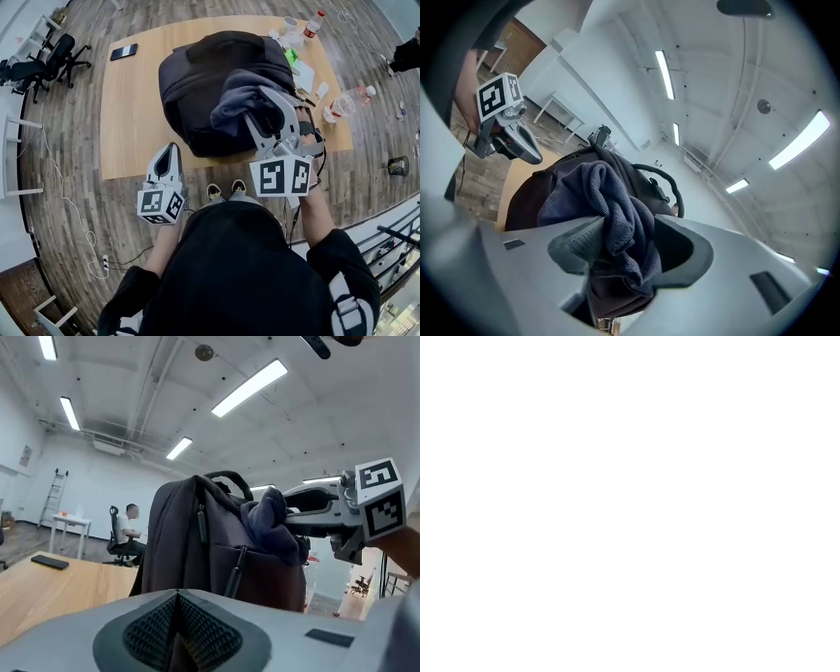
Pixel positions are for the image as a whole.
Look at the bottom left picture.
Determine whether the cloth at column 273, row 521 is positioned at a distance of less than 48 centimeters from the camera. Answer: yes
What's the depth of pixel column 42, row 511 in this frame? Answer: Judging by eye, pixel column 42, row 511 is 254 centimeters from the camera.
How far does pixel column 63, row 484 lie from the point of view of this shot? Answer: Measured from the camera, pixel column 63, row 484 is 298 centimeters away.
